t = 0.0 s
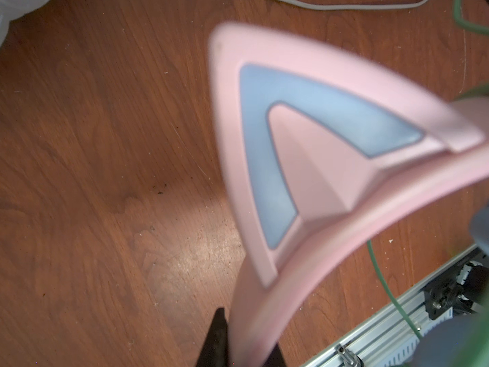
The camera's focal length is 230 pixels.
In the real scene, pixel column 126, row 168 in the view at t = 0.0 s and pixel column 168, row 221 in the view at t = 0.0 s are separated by 6 centimetres, point to point.
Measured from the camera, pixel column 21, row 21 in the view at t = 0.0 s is 17 centimetres away.
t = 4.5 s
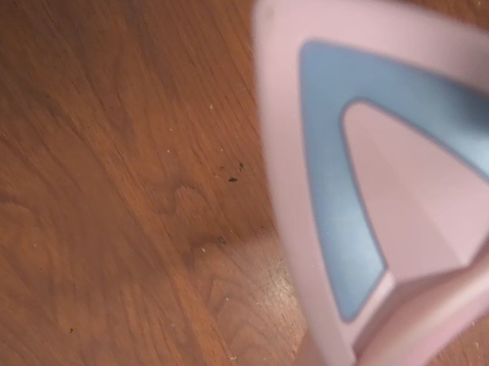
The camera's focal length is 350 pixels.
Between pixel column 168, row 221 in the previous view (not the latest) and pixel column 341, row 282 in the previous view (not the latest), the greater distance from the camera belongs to pixel column 341, row 282 in the previous view (not the latest).
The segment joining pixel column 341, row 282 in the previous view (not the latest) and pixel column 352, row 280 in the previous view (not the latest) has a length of 2 centimetres.
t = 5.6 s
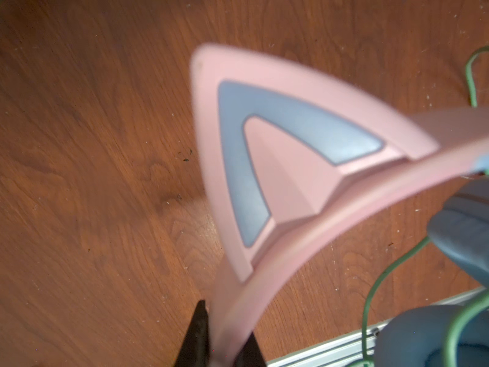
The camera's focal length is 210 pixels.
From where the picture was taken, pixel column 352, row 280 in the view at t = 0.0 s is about 34 centimetres away.
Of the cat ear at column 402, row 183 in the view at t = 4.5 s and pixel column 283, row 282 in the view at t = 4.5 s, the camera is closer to the cat ear at column 402, row 183 in the view at t = 4.5 s.
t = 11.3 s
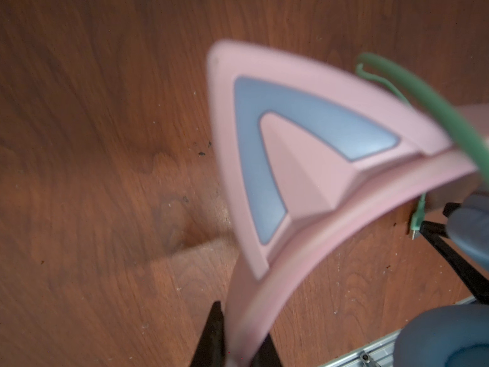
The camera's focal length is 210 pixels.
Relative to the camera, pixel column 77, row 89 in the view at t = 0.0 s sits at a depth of 18 centimetres.
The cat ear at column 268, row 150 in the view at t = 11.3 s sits 5 centimetres from the camera.
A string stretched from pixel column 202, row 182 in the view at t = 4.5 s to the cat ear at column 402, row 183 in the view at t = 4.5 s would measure 16 centimetres.
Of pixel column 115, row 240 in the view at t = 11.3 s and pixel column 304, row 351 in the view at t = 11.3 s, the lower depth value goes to pixel column 115, row 240 in the view at t = 11.3 s.
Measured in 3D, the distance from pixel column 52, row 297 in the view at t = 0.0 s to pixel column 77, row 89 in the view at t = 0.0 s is 17 centimetres.
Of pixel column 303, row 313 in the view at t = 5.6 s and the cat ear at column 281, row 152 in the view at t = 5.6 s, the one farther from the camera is pixel column 303, row 313 in the view at t = 5.6 s.
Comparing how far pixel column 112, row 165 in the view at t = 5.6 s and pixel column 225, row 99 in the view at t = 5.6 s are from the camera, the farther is pixel column 112, row 165 in the view at t = 5.6 s.
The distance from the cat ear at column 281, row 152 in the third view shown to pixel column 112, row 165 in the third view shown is 17 centimetres.
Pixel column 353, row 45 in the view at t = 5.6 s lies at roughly 18 centimetres from the camera.
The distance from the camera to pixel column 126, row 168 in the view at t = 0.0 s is 21 centimetres.
